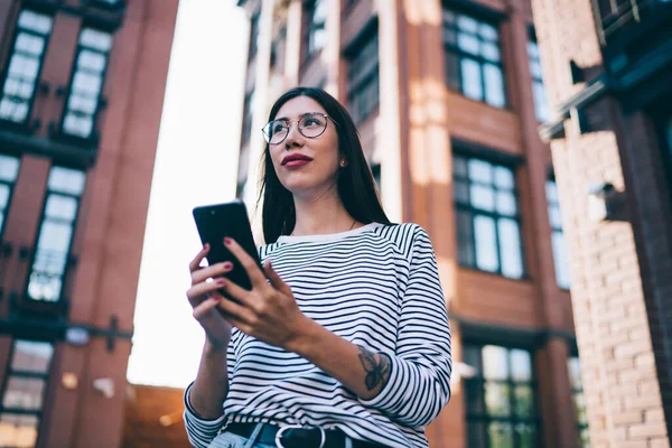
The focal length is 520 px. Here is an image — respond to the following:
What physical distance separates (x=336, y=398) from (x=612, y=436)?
440 cm

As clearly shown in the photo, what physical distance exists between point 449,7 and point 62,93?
9.72 metres

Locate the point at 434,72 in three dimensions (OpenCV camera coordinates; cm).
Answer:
(224, -347, 1189)

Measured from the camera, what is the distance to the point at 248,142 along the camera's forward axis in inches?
770

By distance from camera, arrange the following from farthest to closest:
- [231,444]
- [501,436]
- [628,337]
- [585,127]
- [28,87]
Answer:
1. [28,87]
2. [501,436]
3. [585,127]
4. [628,337]
5. [231,444]

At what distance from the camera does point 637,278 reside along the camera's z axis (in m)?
4.71

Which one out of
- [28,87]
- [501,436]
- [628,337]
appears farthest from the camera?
[28,87]

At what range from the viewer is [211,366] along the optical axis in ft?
4.42

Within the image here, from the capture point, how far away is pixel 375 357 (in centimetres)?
118

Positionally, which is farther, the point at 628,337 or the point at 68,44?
the point at 68,44

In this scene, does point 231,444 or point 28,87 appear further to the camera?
point 28,87

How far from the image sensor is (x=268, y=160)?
6.73ft

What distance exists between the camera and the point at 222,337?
1.29 m

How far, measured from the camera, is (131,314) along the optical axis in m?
11.9

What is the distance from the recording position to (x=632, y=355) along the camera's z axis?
15.1ft

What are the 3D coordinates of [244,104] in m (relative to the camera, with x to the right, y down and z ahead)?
(-3.66, -4.78, 20.83)

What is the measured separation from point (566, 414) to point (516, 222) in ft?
13.9

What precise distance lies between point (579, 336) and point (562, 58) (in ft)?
10.6

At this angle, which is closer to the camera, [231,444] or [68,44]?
[231,444]

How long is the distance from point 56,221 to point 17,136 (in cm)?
209

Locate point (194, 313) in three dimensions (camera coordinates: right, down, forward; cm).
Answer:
(-32, 20, 117)

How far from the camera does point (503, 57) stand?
13477mm

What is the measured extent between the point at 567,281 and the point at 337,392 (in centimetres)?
1214
